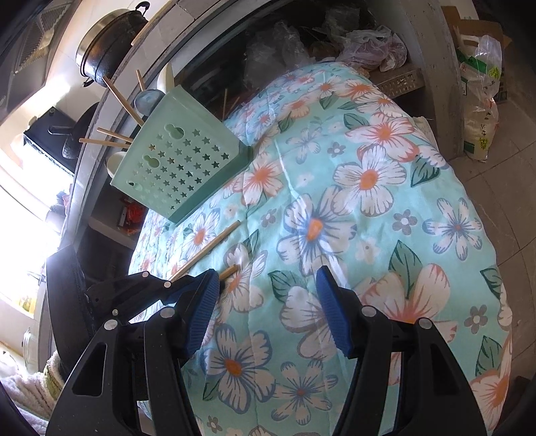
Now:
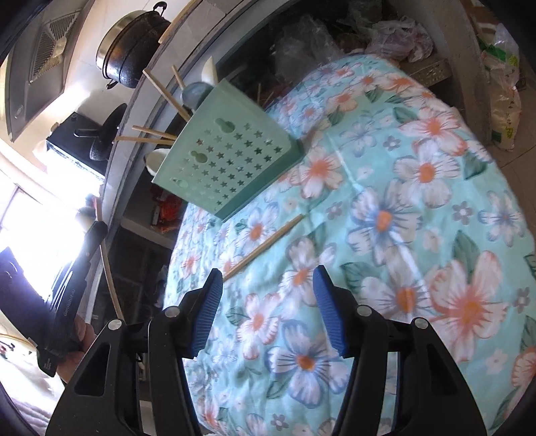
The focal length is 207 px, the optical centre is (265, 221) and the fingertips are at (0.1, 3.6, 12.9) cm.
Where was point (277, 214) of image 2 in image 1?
[218, 220]
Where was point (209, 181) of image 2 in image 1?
[161, 185]
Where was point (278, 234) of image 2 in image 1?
[217, 239]
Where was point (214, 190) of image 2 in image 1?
[166, 194]
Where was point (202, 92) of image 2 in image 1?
[155, 98]
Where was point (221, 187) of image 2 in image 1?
[172, 192]
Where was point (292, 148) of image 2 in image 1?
[239, 155]
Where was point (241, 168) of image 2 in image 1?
[191, 174]
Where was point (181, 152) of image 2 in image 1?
[135, 156]
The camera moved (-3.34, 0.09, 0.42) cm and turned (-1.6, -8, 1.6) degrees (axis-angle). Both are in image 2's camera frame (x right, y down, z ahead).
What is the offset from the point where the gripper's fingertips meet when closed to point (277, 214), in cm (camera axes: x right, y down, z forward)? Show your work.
Same point in image 1: (218, 220)
Lens distortion: small
Corrected for the turn = (218, 220) rotated by (1.6, 8, -1.6) degrees = (248, 215)
Parallax in x = 248 - 277 = -29 px
Pixels from centre = 248 - 265 = -17 px
Depth = (focal length * move right - pixels from centre * move ahead) / parallax = (207 * (-3.34) - (-17) * 0.42) / (-29) = (-691.38 - (-7.14)) / (-29) = -684.24 / (-29) = 23.6 cm
Right of the camera = (x - centre x) * depth / focal length = (277 - 265) * 23.6 / 207 = 1.4 cm
Down from the camera = (y - centre y) * depth / focal length = (214 - 221) * 23.6 / 207 = -0.8 cm
From the fingertips = (right, down, depth) - fingertips = (1.4, -0.8, 23.6) - (0.1, 3.6, 12.9) = (1.3, -4.4, 10.7) cm
Between the fingers? no
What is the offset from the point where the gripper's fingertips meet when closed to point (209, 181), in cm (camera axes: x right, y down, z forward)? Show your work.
Same point in image 1: (161, 185)
Lens distortion: too large to triangulate
Estimated depth ~ 28.4 cm
Right of the camera ~ -8.0 cm
Down from the camera ~ -5.7 cm
From the fingertips = (right, down, depth) - fingertips = (-8.0, -5.7, 28.4) - (0.1, 3.6, 12.9) = (-8.1, -9.3, 15.5) cm
Between the fingers? no
